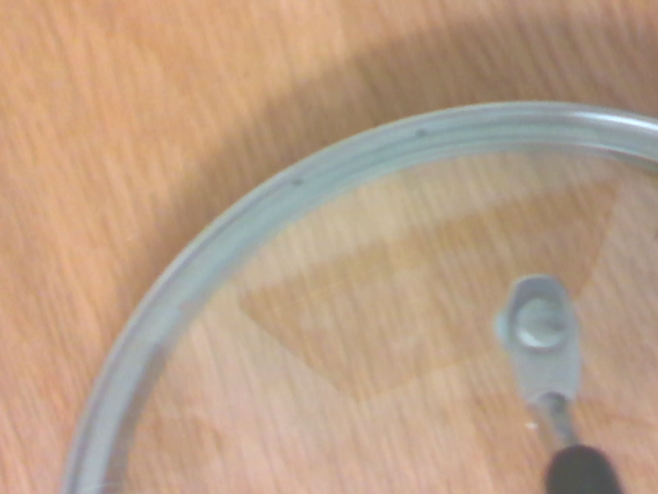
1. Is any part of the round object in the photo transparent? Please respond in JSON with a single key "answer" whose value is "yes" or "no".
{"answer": "yes"}
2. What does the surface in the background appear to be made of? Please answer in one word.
Wood
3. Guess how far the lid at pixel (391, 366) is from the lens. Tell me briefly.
Estimated at 0.199 m.
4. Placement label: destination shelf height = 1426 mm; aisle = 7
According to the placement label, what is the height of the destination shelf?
The height of the destination shelf is 1426 mm.
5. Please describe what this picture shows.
The picture shows part of a round, clear object with a pale rim, with a grey and black fitting over it, against a surface with a wood-grain pattern.
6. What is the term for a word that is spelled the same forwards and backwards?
A word that is spelled the same forwards and backwards is called a palindrome.
